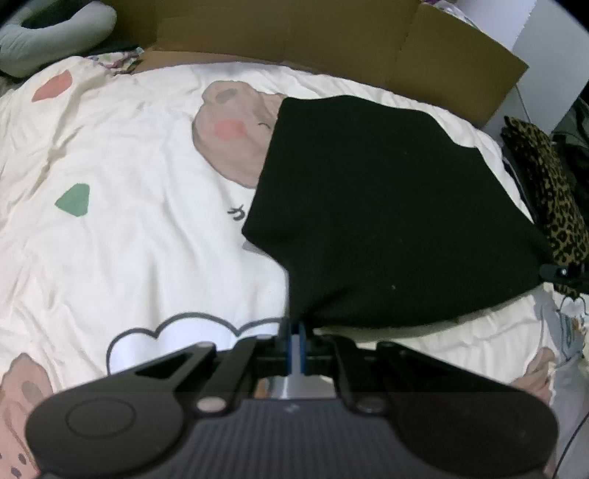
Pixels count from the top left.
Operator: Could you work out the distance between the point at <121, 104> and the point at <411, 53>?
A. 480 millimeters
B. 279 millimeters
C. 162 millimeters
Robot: A. 480 millimeters
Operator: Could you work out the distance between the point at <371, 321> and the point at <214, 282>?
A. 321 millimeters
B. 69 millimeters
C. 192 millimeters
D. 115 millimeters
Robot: D. 115 millimeters
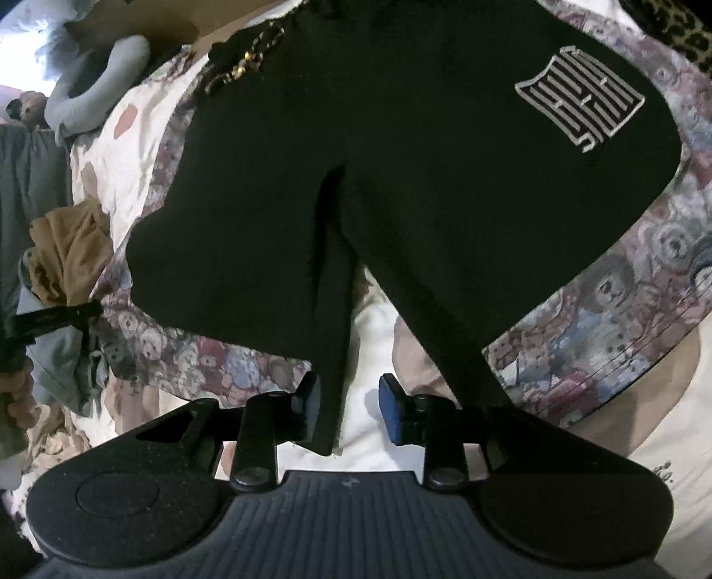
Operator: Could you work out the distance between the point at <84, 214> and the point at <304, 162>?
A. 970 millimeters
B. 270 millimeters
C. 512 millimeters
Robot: C. 512 millimeters
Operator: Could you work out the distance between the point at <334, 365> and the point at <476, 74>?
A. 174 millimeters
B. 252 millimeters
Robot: B. 252 millimeters
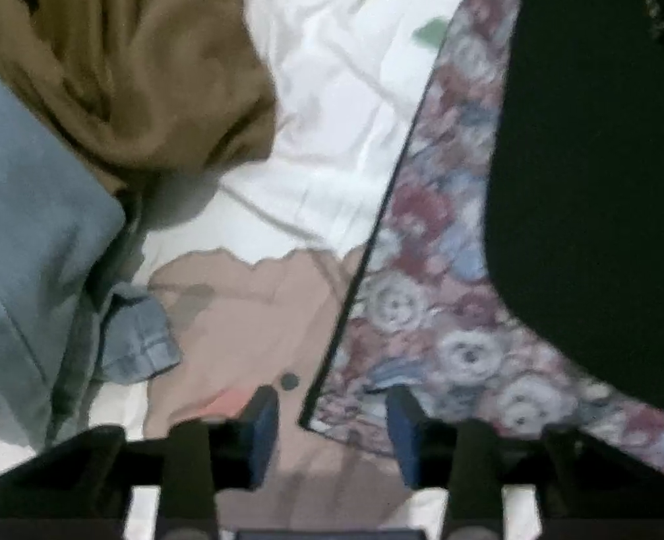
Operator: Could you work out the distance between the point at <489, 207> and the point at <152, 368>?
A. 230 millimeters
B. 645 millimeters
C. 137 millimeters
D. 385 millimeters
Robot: A. 230 millimeters
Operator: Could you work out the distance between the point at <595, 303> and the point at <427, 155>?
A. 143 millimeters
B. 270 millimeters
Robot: A. 143 millimeters
